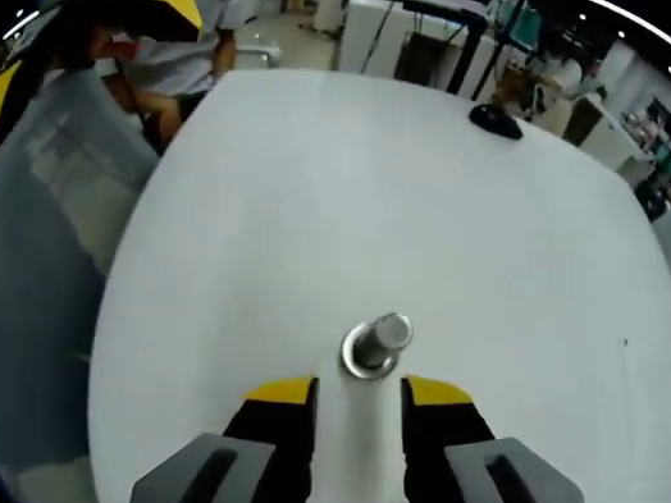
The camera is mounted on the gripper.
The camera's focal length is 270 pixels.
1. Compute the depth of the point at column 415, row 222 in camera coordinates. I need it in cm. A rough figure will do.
24 centimetres
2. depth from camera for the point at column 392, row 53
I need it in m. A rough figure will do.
1.53 metres
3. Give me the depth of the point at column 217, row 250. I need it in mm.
200 millimetres
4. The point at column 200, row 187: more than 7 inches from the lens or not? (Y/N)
Y
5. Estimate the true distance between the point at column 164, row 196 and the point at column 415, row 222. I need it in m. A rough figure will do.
0.24 metres
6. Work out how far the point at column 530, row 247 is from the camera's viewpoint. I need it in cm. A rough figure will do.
24 centimetres
